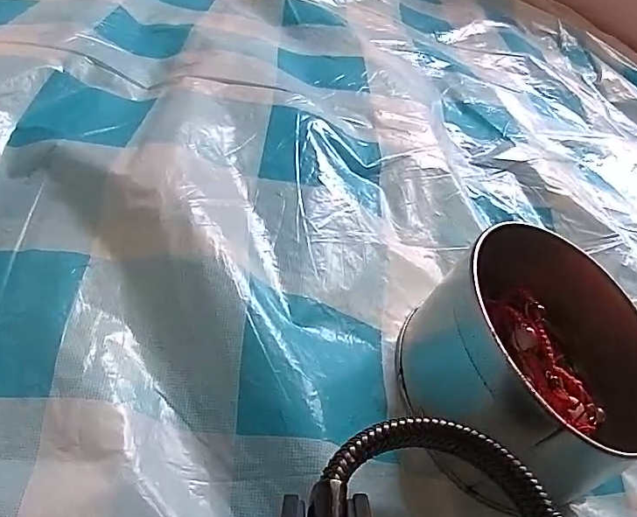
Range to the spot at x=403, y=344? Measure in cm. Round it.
19 cm
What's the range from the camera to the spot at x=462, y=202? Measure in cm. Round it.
26 cm
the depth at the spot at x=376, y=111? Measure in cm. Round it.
29 cm
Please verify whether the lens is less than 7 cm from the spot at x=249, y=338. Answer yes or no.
no
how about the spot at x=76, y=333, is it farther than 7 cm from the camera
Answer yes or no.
yes
